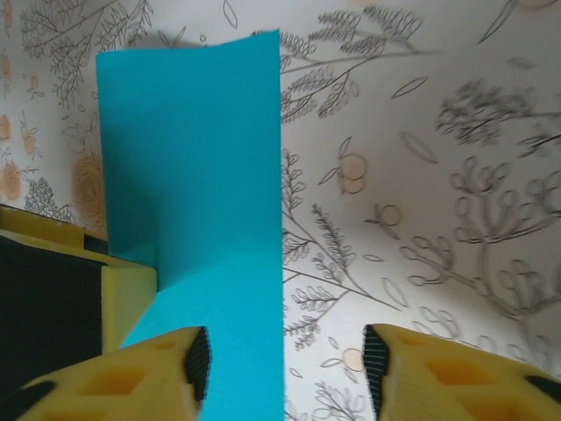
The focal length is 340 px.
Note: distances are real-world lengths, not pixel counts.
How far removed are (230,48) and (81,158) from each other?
12.3 cm

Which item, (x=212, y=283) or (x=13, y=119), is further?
(x=13, y=119)

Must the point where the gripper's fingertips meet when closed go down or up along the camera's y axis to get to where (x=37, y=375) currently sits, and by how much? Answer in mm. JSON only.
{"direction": "down", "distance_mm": 18}

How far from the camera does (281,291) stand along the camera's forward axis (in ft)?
0.451

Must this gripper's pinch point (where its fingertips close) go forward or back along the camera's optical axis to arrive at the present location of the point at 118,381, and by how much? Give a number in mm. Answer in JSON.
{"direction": "back", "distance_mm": 22}

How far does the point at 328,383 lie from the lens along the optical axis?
0.430ft

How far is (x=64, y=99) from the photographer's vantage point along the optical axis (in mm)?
206

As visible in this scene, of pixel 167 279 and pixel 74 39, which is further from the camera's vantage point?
pixel 74 39

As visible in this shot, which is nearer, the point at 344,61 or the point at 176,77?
the point at 344,61

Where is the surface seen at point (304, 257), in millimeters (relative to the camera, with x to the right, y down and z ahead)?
(8, 18, 131)

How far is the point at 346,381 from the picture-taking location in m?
0.127

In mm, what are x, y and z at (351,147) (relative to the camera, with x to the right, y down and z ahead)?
(23, -21, 116)

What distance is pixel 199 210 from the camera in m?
0.152

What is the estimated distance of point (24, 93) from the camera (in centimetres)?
23.0

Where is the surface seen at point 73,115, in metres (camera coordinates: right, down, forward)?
(-0.126, -0.057, 0.203)

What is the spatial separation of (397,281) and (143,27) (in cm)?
16.1

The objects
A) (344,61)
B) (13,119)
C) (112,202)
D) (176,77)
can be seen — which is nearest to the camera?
(344,61)

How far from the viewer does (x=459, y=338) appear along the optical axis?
105mm

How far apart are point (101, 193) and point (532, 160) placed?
0.662 ft

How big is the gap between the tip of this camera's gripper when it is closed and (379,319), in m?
0.040

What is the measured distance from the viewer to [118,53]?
16.7cm

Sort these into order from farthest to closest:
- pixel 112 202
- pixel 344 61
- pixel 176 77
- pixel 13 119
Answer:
1. pixel 13 119
2. pixel 112 202
3. pixel 176 77
4. pixel 344 61

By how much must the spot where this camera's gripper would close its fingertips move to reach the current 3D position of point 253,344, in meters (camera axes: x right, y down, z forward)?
(-0.014, 0.022, 0.054)

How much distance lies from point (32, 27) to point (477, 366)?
0.288 meters

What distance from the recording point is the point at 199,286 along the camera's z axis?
6.16 inches

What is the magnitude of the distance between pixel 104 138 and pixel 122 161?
1.8 cm

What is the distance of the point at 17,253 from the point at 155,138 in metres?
0.077
